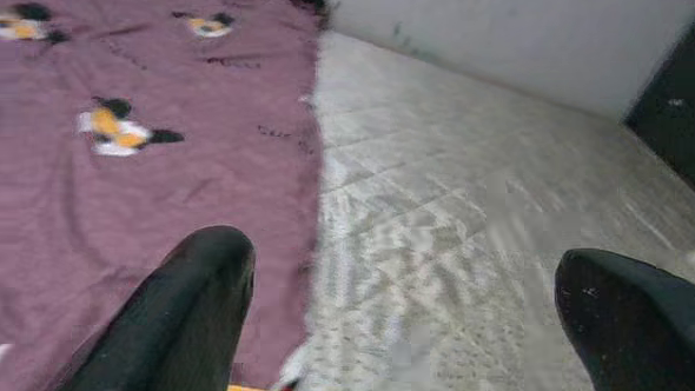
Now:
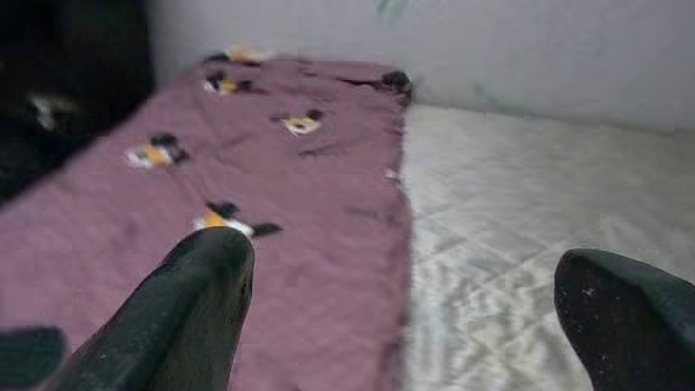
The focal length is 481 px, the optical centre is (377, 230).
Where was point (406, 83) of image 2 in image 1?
[325, 5]
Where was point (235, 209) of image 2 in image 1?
[129, 108]
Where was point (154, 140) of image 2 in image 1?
[20, 10]
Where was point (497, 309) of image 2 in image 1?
[401, 243]
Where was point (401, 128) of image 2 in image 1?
[316, 52]
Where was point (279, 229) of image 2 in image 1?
[183, 137]
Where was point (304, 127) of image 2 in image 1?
[211, 30]
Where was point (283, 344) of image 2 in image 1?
hidden
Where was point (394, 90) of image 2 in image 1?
[311, 10]
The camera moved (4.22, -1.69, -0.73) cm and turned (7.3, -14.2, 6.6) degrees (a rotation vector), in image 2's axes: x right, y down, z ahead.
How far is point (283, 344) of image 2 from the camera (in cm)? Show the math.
Same point in image 1: hidden, so can't triangulate
Estimated depth ≈ 53.9 cm
